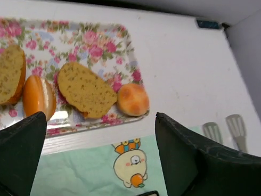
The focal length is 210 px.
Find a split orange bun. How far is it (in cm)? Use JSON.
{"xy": [37, 96], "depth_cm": 30.6}
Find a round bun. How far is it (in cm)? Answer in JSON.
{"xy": [132, 98], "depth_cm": 38.5}
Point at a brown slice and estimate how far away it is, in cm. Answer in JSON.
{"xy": [5, 75], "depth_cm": 31.2}
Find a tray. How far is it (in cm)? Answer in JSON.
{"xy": [101, 38], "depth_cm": 44.5}
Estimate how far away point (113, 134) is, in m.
0.390
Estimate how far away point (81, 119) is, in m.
0.370
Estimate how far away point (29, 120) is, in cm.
12.1
